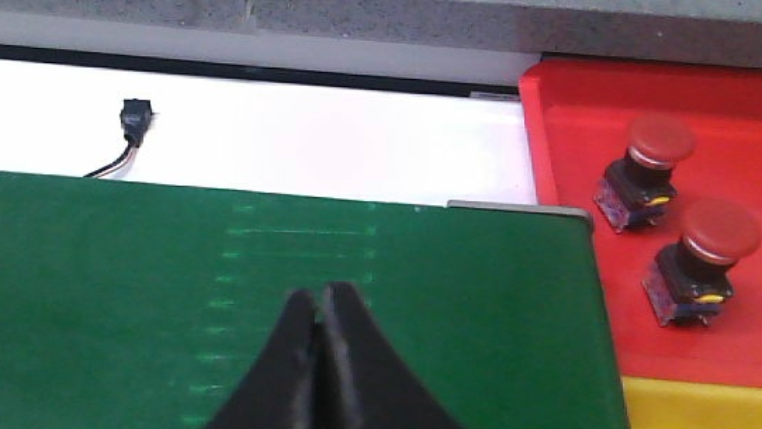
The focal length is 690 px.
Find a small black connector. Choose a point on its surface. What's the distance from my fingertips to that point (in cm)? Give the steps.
Where the fingertips would meet: at (332, 342), depth ≈ 11.7 cm
Small black connector: at (137, 116), depth ≈ 51.4 cm
Forward = object depth − fingertip depth = 51.4 − 11.7 = 39.7 cm
Right of the fingertips ≈ -13.5 cm
Down from the fingertips ≈ -5.9 cm
Straight-line distance = √(forward² + right² + down²) = √(39.7² + (-13.5)² + (-5.9)²) = 42.3 cm
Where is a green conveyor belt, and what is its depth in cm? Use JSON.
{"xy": [45, 305], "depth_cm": 34.2}
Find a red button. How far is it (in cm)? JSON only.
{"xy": [720, 228], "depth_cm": 36.1}
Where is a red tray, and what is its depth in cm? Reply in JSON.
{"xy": [579, 104], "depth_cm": 53.3}
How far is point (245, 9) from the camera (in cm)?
50.4
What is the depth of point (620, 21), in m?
0.474
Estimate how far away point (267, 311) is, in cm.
33.9
